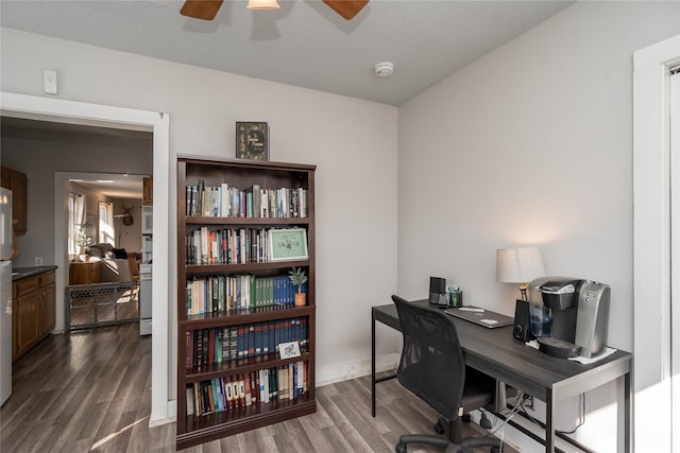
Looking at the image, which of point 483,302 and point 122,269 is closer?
point 483,302

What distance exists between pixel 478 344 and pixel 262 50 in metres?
2.21

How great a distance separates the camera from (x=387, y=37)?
1974 mm

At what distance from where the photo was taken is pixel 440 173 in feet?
8.51

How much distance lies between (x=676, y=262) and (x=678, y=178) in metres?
0.36

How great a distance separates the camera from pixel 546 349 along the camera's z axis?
1.45m

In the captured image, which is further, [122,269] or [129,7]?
[122,269]

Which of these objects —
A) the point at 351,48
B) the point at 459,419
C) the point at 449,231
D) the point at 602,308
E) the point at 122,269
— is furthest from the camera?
the point at 122,269

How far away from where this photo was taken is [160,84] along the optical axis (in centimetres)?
225

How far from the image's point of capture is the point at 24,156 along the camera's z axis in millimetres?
3928

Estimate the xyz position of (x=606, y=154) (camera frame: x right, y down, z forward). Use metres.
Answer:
(1.31, -0.35, 1.56)

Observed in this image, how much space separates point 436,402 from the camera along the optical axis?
161 cm

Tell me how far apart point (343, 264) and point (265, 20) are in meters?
1.90

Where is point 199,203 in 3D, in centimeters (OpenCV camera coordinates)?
(-96, -16, 217)

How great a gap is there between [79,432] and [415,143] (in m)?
3.27

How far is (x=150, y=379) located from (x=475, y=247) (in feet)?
9.83

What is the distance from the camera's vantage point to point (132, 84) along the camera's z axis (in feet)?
7.14

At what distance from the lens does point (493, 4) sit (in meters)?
1.69

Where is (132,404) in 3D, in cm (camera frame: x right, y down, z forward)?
(-158, 136, 242)

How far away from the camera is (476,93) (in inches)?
89.0

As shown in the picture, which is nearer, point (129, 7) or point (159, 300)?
point (129, 7)

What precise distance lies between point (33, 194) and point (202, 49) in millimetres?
3525

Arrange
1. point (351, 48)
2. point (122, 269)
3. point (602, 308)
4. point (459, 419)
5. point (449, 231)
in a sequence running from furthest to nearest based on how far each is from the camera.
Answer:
point (122, 269) → point (449, 231) → point (351, 48) → point (459, 419) → point (602, 308)
